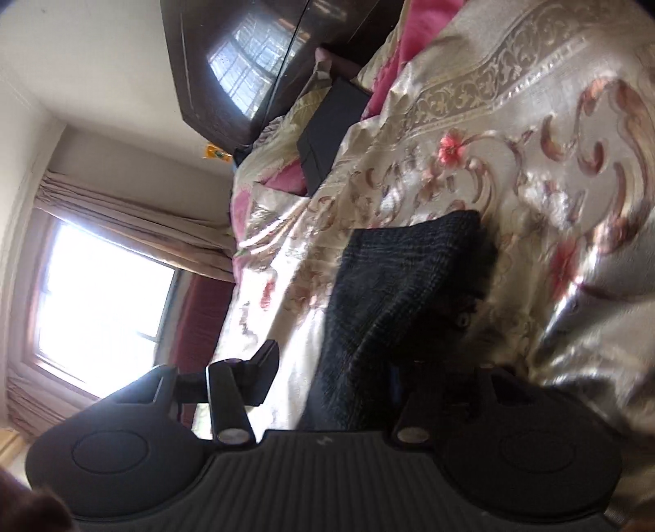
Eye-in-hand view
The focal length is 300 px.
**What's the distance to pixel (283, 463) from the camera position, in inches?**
Approximately 1.9 inches.

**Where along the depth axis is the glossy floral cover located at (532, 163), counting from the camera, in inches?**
It's about 3.4 inches away.

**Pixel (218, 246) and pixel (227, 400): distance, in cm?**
Approximately 222.7 centimeters.

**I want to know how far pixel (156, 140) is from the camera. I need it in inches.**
69.9 inches or so.

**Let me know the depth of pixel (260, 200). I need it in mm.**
I'd estimate 662 millimeters.

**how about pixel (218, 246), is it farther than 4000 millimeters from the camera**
no

